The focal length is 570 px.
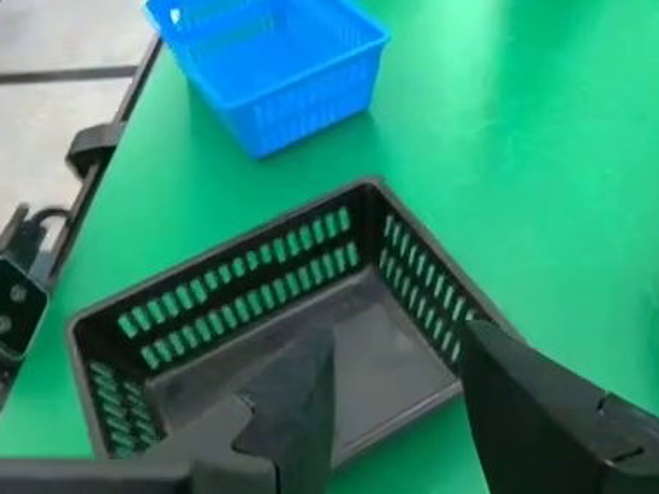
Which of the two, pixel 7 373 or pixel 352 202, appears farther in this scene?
pixel 7 373

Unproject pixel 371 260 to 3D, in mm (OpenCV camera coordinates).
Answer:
(21, 7, 288)

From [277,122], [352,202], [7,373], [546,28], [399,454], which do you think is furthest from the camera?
[546,28]

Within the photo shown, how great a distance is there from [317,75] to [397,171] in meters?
0.07

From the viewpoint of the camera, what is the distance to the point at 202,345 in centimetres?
27.5

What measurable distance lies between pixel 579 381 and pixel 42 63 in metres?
2.35

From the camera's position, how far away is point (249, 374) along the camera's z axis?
26.9 cm

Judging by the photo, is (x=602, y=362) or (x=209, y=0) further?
(x=209, y=0)

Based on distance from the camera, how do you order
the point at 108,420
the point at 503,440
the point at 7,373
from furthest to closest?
the point at 7,373 → the point at 108,420 → the point at 503,440

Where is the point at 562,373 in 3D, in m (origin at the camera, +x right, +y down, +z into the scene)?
(0.033, 0.018, 0.080)

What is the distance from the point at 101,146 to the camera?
397mm

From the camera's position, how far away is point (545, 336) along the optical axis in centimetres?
26.1

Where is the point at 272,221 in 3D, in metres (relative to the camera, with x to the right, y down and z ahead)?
(-0.026, -0.012, 0.258)

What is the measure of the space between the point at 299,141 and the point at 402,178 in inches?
2.96

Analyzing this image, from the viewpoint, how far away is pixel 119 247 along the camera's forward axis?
333 millimetres

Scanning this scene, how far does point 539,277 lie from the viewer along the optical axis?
28.1 cm

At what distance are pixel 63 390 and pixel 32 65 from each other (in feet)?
7.02

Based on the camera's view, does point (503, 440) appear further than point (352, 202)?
No

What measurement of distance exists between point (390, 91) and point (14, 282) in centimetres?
25.6

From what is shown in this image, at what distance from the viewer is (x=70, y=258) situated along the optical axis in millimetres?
334

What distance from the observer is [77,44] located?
209.6 centimetres

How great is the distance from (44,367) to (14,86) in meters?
2.05

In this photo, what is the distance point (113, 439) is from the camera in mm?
212
